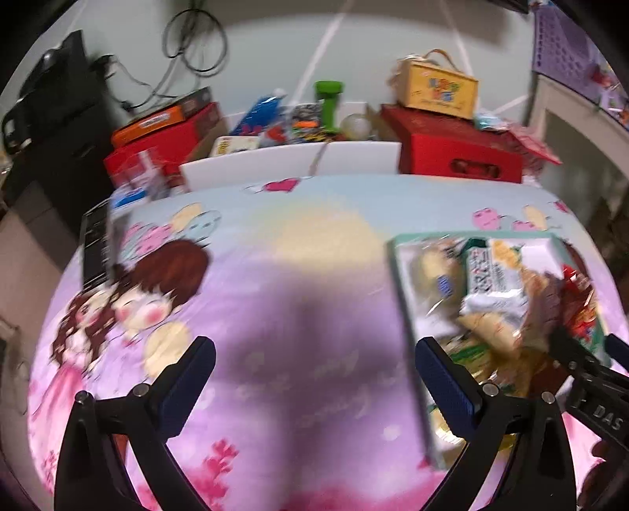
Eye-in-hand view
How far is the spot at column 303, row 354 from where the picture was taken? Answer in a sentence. Its depth is about 8.0 in.
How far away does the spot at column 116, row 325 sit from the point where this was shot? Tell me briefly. 8.6 in.
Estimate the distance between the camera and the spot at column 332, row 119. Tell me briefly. Around 21.9 in.
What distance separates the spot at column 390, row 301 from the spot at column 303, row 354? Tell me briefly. Estimated: 3.9 in.
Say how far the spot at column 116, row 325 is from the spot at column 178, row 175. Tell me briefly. Somewhere around 17.3 in.
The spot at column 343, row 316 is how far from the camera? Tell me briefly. Roughly 8.8 in.
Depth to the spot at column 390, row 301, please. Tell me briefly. Looks like 9.0 in.
